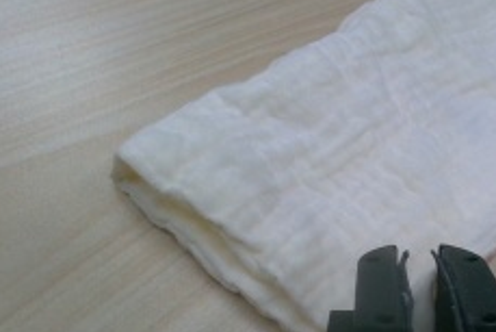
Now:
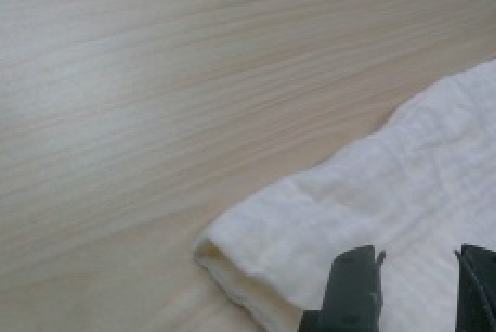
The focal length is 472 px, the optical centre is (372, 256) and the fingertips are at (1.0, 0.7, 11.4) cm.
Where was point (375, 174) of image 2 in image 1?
[311, 84]
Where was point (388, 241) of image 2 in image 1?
[327, 156]
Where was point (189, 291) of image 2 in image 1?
[107, 218]
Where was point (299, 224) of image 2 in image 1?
[224, 137]
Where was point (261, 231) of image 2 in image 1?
[179, 145]
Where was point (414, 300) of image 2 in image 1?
[355, 214]
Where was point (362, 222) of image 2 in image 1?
[297, 135]
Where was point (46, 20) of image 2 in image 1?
out of view
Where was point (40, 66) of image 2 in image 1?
out of view
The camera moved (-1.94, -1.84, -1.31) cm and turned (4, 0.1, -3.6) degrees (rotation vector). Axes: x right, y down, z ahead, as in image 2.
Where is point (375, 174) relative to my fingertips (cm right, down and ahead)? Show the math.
In image 1: (311, 84)
Lens distortion: small
Corrected for the turn = (311, 84) rotated by (-4, -0.1, 3.6) degrees = (321, 117)
Disparity in y = 117 − 174 = -57 px
Pixels from centre = 117 − 256 = -139 px
Depth = (focal length × move down − pixels from centre × move ahead) ÷ disparity = (472 × (-1.84) − (-139) × (-1.31)) ÷ (-57) = (-868.48 − 182.09) ÷ (-57) = -1050.57 ÷ (-57) = 18.4 cm
Right of the camera = (x − centre x) × depth ÷ focal length = (375 − 372) × 18.4 ÷ 472 = 0.1 cm
Down from the camera = (y − centre y) × depth ÷ focal length = (174 − 256) × 18.4 ÷ 472 = -3.2 cm
Offset = (right, down, depth) − fingertips = (0.1, -3.2, 18.4) − (1.0, 0.7, 11.4) = (-0.9, -3.9, 7.0) cm
Between the fingers? no
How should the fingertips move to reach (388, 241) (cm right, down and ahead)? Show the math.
In image 1: (327, 156)
Lens distortion: small
Corrected for the turn = (327, 156) rotated by (-4, -0.1, 3.6) degrees = (332, 187)
Disparity in x = 332 − 388 = -56 px
Pixels from centre = 332 − 372 = -40 px
Depth = (focal length × move right − pixels from centre × move ahead) ÷ disparity = (472 × (-1.94) − (-40) × (-1.31)) ÷ (-56) = (-915.68 − 52.4) ÷ (-56) = -968.08 ÷ (-56) = 17.3 cm
Right of the camera = (x − centre x) × depth ÷ focal length = (388 − 372) × 17.3 ÷ 472 = 0.6 cm
Down from the camera = (y − centre y) × depth ÷ focal length = (241 − 256) × 17.3 ÷ 472 = -0.5 cm
Offset = (right, down, depth) − fingertips = (0.6, -0.5, 17.3) − (1.0, 0.7, 11.4) = (-0.4, -1.2, 5.9) cm
Between the fingers? no
